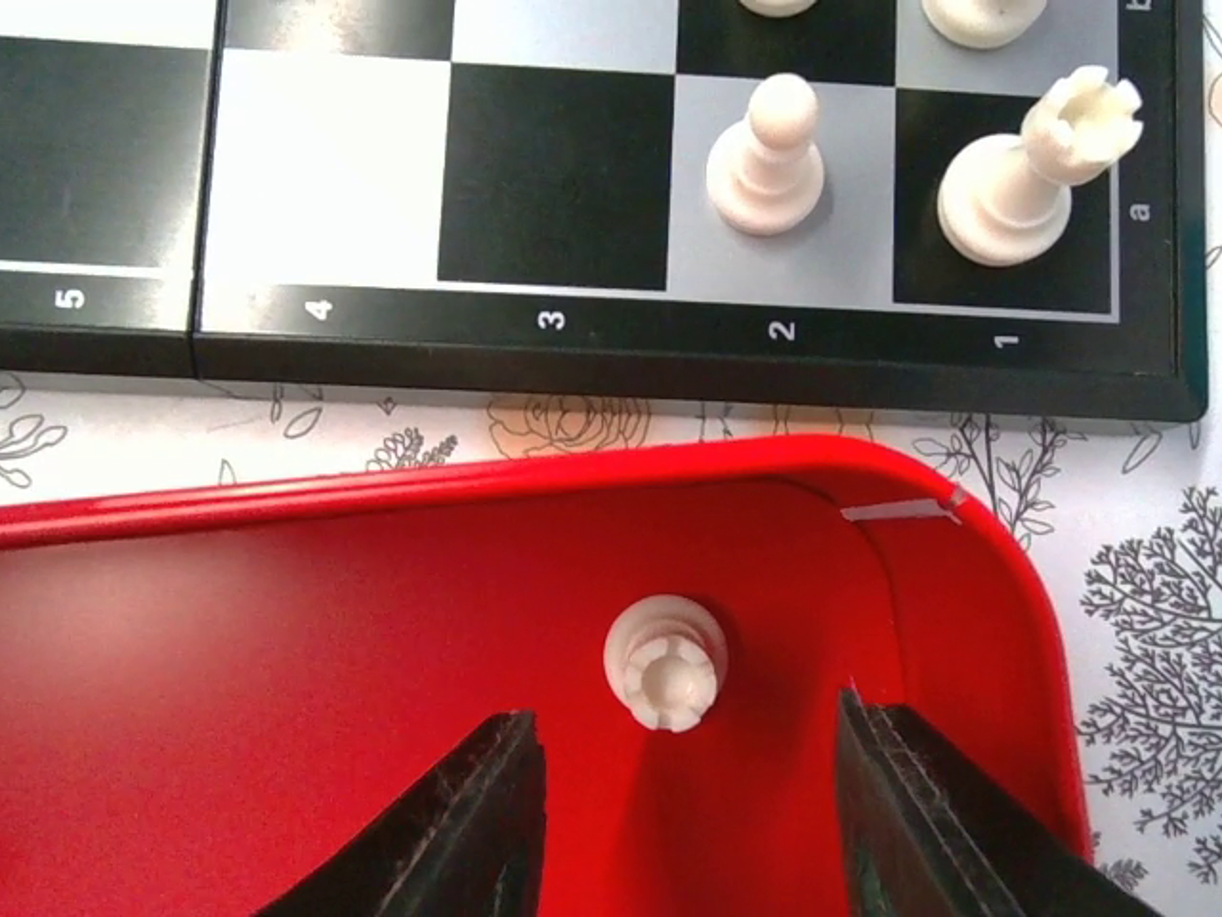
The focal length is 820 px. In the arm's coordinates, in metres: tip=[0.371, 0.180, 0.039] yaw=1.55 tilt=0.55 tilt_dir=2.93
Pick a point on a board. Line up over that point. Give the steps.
Board: at (363, 191)
Where the gripper would land: (696, 728)
Error right in the picture ≈ -0.046 m
Error up in the picture ≈ 0.073 m
Picture right, in the arm's axes = (cos(yaw), sin(yaw)) = (cos(1.55), sin(1.55)) = (0.021, 1.000)
Picture up, in the arm's axes = (-sin(yaw), cos(yaw)) = (-1.000, 0.021)
Move = error right · picture right + error up · picture up = -0.046 · (0.021, 1.000) + 0.073 · (-1.000, 0.021) = (-0.074, -0.044) m
New position = tip + move = (0.371, 0.180) + (-0.074, -0.044) = (0.297, 0.136) m
Distance to move = √((-0.074)² + (-0.044)²) = 0.086 m
Lined up to begin with (within 0.02 m)? 0.086 ≥ 0.02, so no
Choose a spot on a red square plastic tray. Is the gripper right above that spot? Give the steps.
Red square plastic tray: at (189, 667)
Where the gripper would land: (696, 728)
Error right in the picture ≈ -0.072 m
Error up in the picture ≈ 0.008 m
Picture right, in the arm's axes = (cos(yaw), sin(yaw)) = (cos(1.55), sin(1.55)) = (0.021, 1.000)
Picture up, in the arm's axes = (-sin(yaw), cos(yaw)) = (-1.000, 0.021)
Move = error right · picture right + error up · picture up = -0.072 · (0.021, 1.000) + 0.008 · (-1.000, 0.021) = (-0.010, -0.072) m
New position = tip + move = (0.371, 0.180) + (-0.010, -0.072) = (0.361, 0.108) m
Distance to move = √((-0.010)² + (-0.072)²) = 0.073 m
Lined up (within 0.02 m)? 0.073 ≥ 0.02, so no
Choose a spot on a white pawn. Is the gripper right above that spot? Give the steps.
White pawn: at (762, 176)
Where the gripper would land: (696, 728)
Error right in the picture ≈ 0.009 m
Error up in the picture ≈ 0.071 m
Picture right, in the arm's axes = (cos(yaw), sin(yaw)) = (cos(1.55), sin(1.55)) = (0.021, 1.000)
Picture up, in the arm's axes = (-sin(yaw), cos(yaw)) = (-1.000, 0.021)
Move = error right · picture right + error up · picture up = 0.009 · (0.021, 1.000) + 0.071 · (-1.000, 0.021) = (-0.071, 0.010) m
New position = tip + move = (0.371, 0.180) + (-0.071, 0.010) = (0.300, 0.190) m
Distance to move = √((-0.071)² + 0.010²) = 0.072 m
Lined up (within 0.02 m)? 0.072 ≥ 0.02, so no
